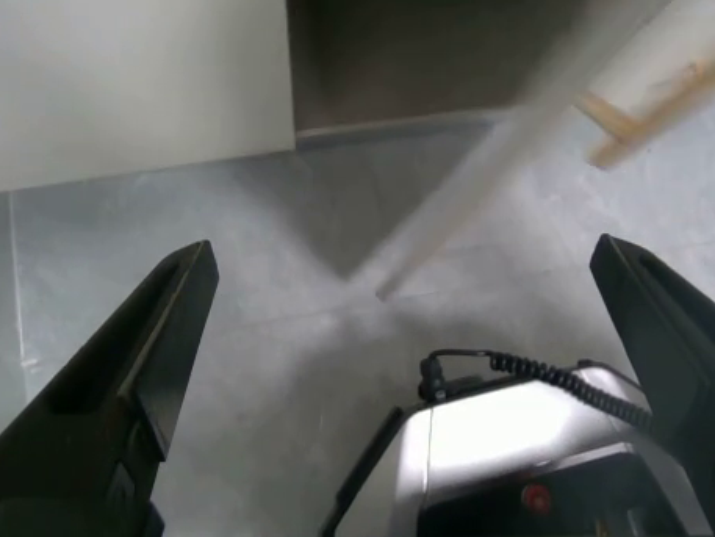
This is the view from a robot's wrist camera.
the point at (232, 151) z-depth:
27 inches
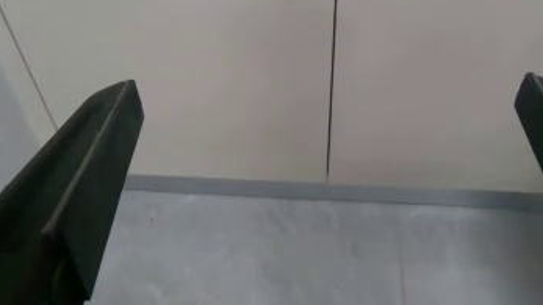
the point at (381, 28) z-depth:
22 inches
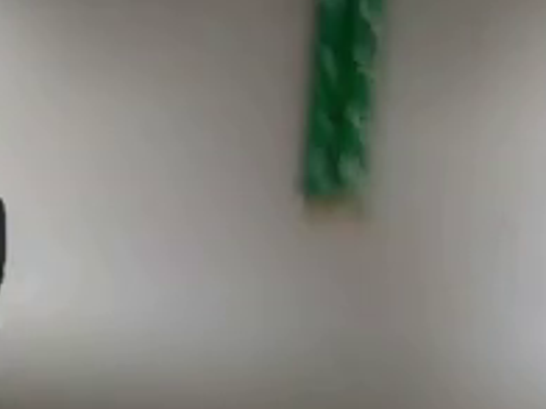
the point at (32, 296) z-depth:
9 inches
